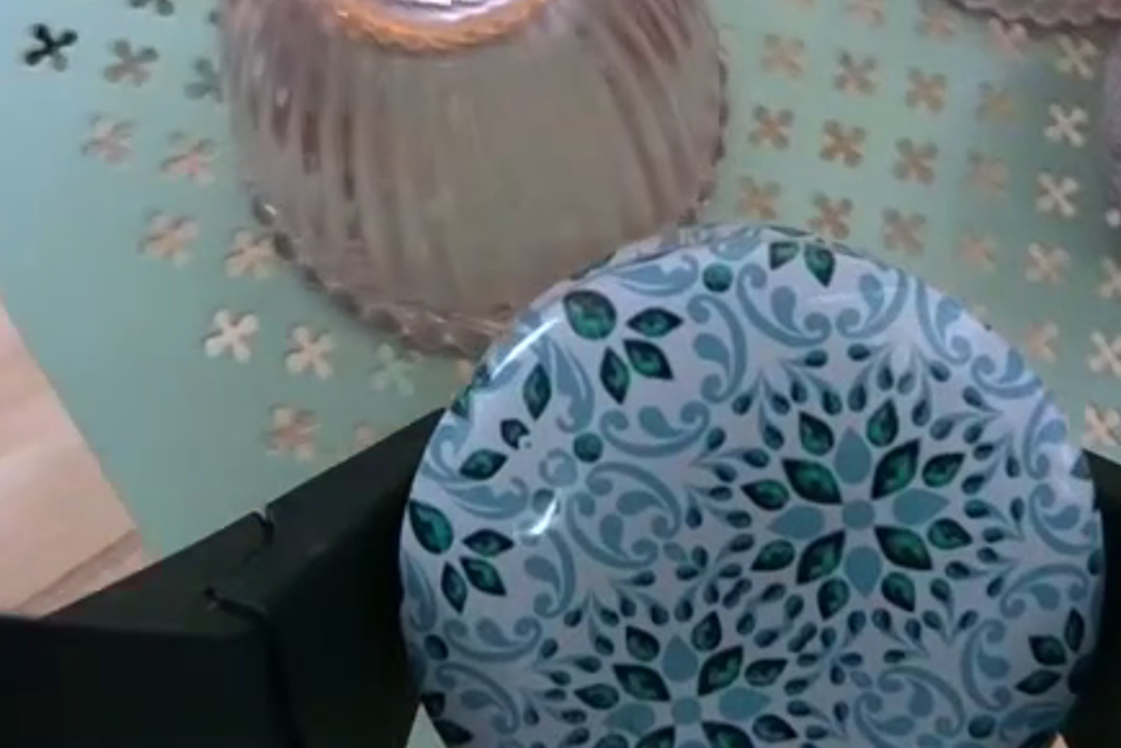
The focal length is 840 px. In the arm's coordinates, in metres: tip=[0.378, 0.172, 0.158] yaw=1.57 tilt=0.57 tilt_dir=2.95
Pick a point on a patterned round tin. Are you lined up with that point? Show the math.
Patterned round tin: pixel (753, 504)
Where the gripper would land: (720, 444)
Offset right in the image ≈ -0.005 m (measured in the arm's xy plane; from this camera angle, the point appears right of the landing spot)
Offset up in the image ≈ -0.006 m
Image right, in the arm's axes = (cos(yaw), sin(yaw)) = (cos(1.57), sin(1.57)) = (0.001, 1.000)
Image up, in the arm's axes = (-sin(yaw), cos(yaw)) = (-1.000, 0.001)
Move = offset right × image right + offset up × image up = -0.005 × (0.001, 1.000) + (-0.006) × (-1.000, 0.001) = (0.006, -0.005) m
Goal = tip + move = (0.378, 0.172) + (0.006, -0.005) = (0.384, 0.167) m
Length of the move = √(0.006² + (-0.005)²) = 0.008 m
Lined up (within 0.02 m)? 0.008 < 0.02, so yes
